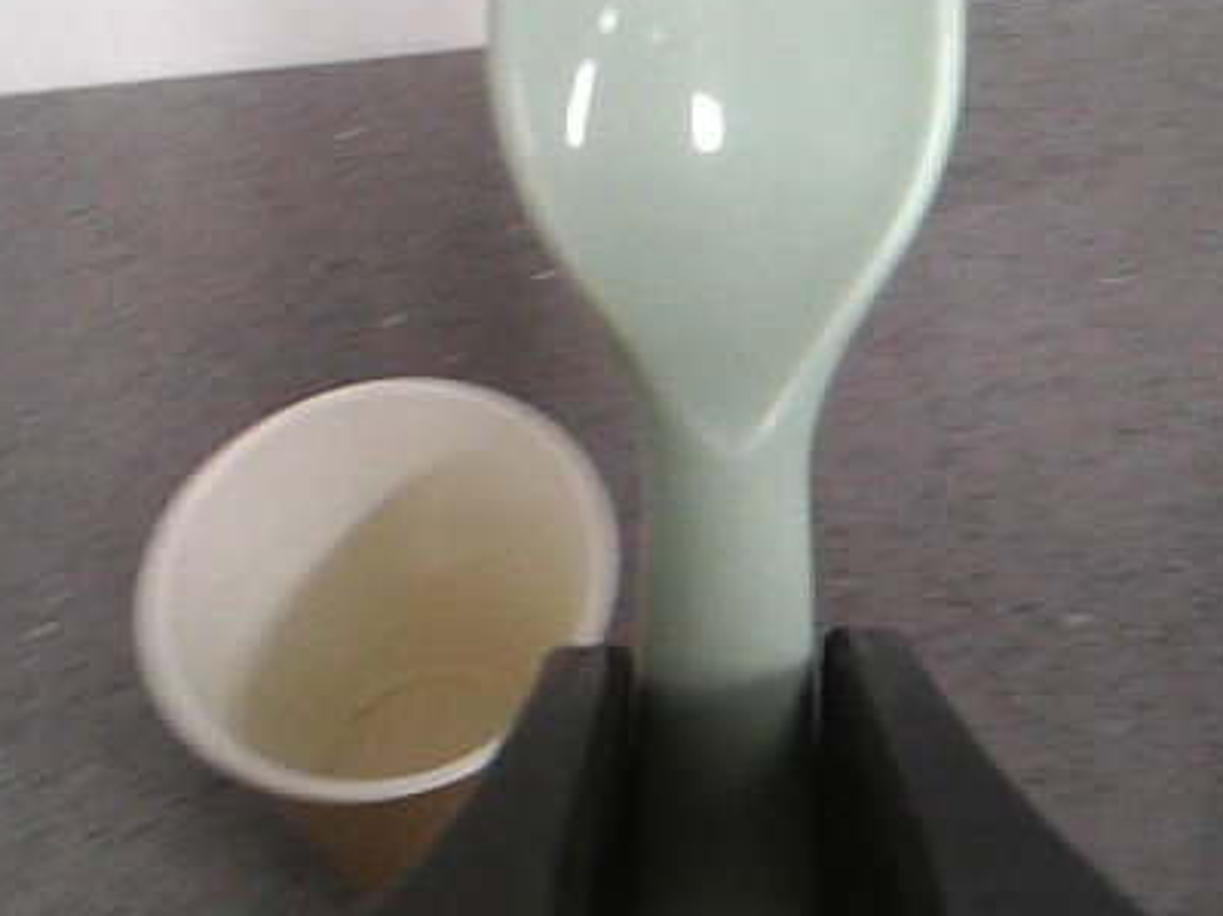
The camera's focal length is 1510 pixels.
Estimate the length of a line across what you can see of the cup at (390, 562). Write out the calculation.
Real span ~ 9.1 cm
Edge pixels: (216, 768), (523, 406)
Span in pixels = sqrt((523 - 216)**2 + (768 - 406)**2) = 475 px
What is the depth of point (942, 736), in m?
0.099
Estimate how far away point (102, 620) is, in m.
0.412
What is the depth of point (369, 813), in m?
0.279
